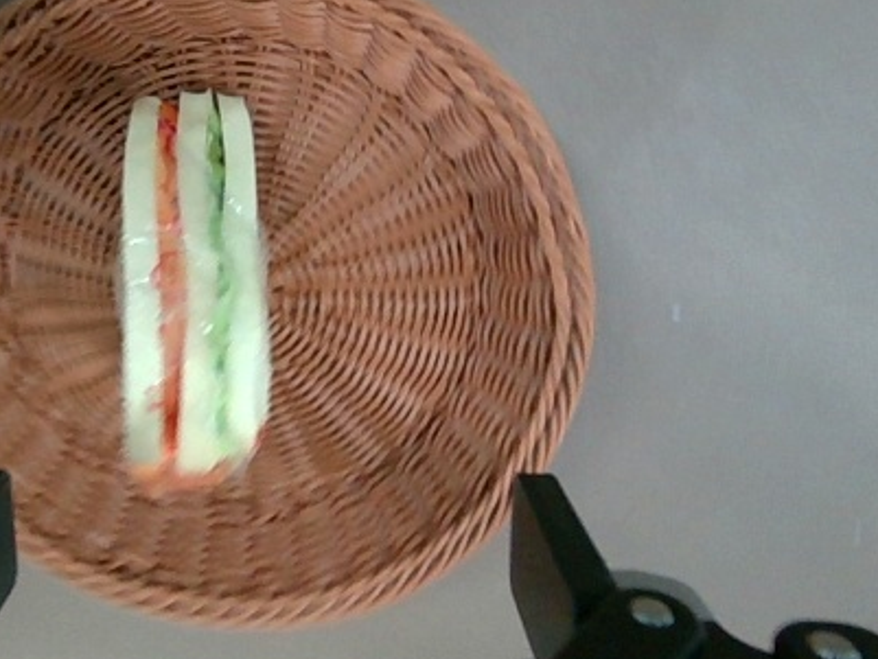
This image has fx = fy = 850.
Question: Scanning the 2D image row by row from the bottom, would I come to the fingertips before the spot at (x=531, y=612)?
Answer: No.

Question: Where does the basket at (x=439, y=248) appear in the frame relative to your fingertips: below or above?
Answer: Above.

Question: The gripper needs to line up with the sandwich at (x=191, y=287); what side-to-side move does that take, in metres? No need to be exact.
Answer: Left 0.04 m.

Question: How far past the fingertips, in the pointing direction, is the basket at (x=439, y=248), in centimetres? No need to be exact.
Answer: 21 cm.

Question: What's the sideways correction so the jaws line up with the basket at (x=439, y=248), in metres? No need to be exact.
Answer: Right 0.06 m.

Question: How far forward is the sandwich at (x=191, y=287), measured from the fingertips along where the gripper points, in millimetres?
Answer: 140 mm.

